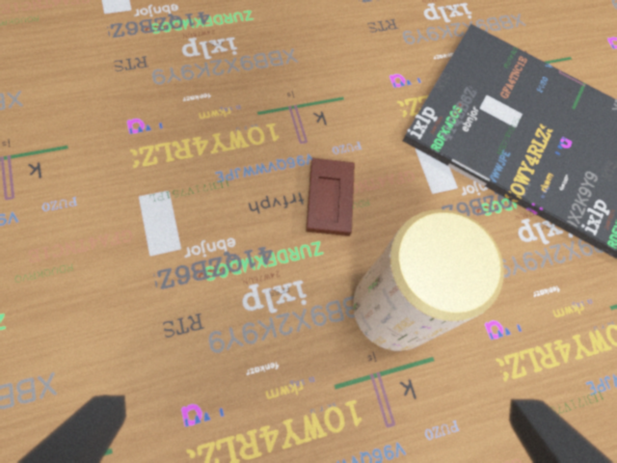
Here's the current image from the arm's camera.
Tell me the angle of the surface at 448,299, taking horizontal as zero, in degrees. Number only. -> 0
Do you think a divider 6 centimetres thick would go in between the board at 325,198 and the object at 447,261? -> no
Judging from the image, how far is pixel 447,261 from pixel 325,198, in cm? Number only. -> 15
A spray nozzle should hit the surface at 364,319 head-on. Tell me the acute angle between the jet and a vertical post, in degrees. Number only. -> 90
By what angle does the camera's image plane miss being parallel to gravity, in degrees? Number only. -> 68
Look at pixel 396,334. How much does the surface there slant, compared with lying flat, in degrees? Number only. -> 90
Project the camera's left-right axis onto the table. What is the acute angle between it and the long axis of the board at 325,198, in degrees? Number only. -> 86
